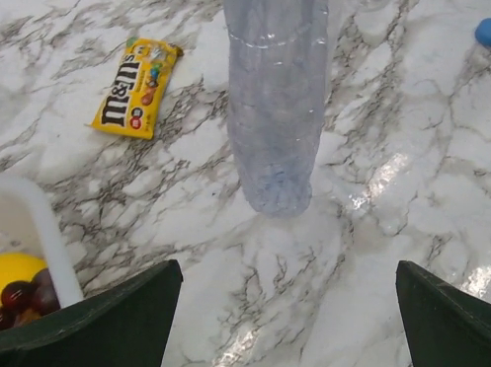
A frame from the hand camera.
With respect to the gripper's fingertips, which is farther: the fruit basket near (20, 221) or the yellow candy pack?
The yellow candy pack

In the photo, is the yellow candy pack right or left of the blue cap near (490, 32)?
Left

to bring the blue cap near (490, 32) to the fruit basket near (20, 221), closer to camera or farther from camera?
Closer

With respect to the picture, does the yellow candy pack head down or up to reach the blue cap near (490, 32)?
Up

